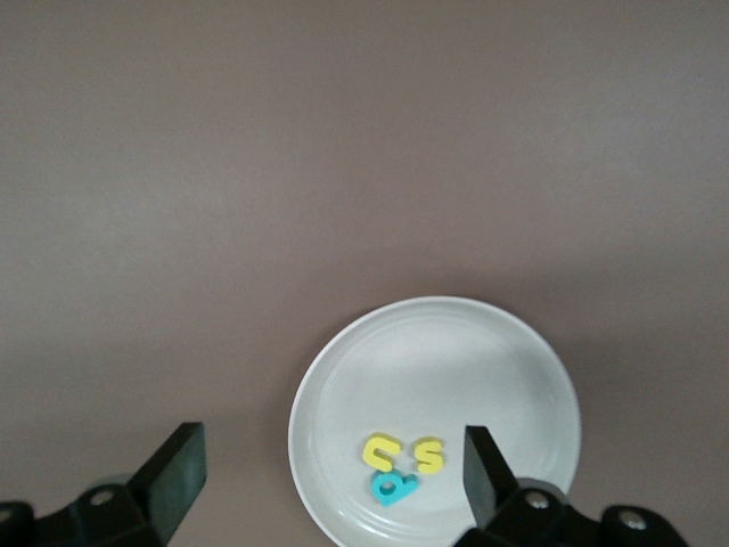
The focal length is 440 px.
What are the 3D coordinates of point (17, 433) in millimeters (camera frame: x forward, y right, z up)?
(319, -255, -116)

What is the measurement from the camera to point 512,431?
0.31 metres

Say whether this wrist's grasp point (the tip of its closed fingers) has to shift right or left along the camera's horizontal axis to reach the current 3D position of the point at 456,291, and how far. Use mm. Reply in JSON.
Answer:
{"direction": "right", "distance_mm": 74}

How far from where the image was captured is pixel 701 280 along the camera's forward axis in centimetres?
31.3

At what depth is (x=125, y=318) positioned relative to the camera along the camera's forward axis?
313 mm

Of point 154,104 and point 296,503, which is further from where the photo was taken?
point 296,503

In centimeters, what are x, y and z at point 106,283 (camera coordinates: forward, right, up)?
(31.1, -18.5, -0.6)

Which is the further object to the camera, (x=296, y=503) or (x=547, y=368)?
(x=296, y=503)

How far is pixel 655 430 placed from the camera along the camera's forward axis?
0.32 m

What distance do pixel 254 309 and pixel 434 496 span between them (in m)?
0.19

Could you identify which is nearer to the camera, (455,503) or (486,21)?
(486,21)

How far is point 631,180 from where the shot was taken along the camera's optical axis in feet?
1.01

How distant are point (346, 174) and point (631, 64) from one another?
0.21 meters

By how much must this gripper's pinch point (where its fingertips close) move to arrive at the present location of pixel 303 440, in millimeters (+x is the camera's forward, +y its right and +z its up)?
(139, -33, -54)

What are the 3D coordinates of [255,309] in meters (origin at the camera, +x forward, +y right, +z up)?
(0.313, -0.079, -0.024)

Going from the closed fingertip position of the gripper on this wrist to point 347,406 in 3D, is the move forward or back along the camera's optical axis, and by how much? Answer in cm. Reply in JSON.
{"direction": "forward", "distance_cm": 14.6}

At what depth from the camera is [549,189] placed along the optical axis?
12.10 inches

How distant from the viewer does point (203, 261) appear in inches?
12.21

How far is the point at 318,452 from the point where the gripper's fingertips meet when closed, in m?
0.16

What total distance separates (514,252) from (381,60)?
161 mm

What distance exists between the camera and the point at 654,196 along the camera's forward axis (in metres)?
0.31

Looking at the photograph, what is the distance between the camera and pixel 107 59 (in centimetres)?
29.9

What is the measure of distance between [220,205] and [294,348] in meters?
0.11

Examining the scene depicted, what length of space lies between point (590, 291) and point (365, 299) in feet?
0.53

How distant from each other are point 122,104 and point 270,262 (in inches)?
5.85
